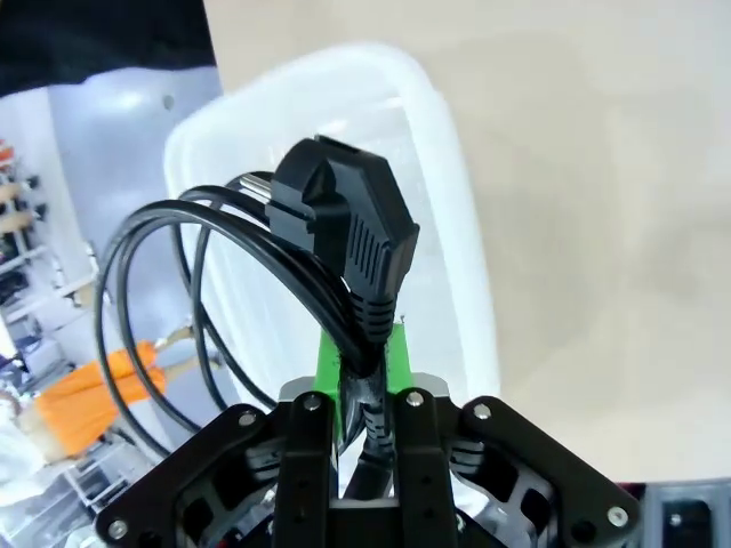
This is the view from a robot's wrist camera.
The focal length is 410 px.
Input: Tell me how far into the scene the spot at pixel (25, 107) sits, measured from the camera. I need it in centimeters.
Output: Close to 248.7 centimeters.
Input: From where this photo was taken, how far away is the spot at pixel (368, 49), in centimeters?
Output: Around 18.4 centimeters.
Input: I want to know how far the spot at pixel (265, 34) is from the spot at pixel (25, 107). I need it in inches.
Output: About 149.7 inches, straight-line.
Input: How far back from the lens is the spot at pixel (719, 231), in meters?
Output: Estimated at 0.215 meters.
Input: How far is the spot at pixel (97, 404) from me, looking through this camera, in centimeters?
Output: Looks like 163.7 centimeters.
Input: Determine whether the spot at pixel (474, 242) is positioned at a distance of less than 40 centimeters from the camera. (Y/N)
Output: Y
